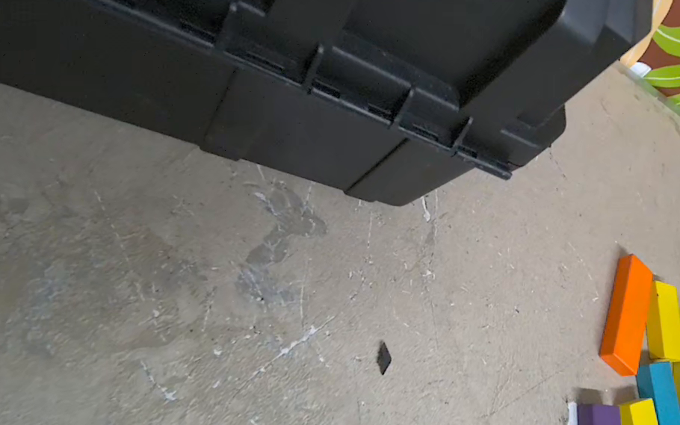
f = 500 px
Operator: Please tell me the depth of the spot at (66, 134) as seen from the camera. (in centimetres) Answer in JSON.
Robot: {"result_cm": 24.4}
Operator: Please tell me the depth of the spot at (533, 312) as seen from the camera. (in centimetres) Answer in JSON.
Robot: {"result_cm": 31.5}
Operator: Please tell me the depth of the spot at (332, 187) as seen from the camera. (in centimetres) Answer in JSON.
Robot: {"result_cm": 27.7}
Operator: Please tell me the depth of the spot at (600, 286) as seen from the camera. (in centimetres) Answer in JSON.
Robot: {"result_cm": 35.1}
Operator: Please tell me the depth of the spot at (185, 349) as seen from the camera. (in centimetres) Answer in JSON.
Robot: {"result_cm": 23.2}
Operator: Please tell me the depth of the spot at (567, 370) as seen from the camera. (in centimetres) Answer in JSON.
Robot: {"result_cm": 31.2}
